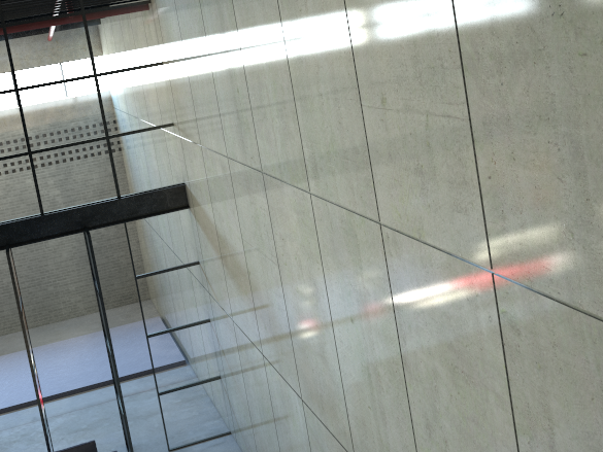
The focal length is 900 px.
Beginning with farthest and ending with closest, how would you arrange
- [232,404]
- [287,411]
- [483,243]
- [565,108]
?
[232,404]
[287,411]
[483,243]
[565,108]

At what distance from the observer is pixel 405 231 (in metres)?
5.53

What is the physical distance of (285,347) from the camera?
926 cm

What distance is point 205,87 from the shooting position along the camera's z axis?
1012 cm

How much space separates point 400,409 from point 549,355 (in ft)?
7.42

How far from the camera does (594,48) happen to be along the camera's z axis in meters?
3.37

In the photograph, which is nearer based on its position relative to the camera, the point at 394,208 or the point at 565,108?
the point at 565,108

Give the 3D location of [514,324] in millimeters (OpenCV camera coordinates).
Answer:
(1028, 470, 4517)

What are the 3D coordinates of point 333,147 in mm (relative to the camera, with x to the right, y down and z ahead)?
(226, -558, 6429)

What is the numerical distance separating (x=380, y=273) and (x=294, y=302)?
247cm

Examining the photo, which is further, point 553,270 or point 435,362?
point 435,362

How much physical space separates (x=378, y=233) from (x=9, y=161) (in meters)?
7.70

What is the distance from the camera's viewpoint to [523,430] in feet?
15.5

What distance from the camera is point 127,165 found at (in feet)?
41.6

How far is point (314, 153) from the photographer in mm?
6872

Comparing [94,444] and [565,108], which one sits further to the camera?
[94,444]

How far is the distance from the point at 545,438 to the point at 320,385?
3930 millimetres

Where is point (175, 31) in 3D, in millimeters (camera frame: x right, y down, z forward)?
(-1573, -2434, 11089)

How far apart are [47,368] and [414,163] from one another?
13.9m

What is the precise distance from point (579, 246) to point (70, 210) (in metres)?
9.65

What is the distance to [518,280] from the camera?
14.3ft

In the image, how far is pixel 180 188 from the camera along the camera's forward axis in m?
13.0

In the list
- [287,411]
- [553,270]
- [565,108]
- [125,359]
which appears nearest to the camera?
[565,108]
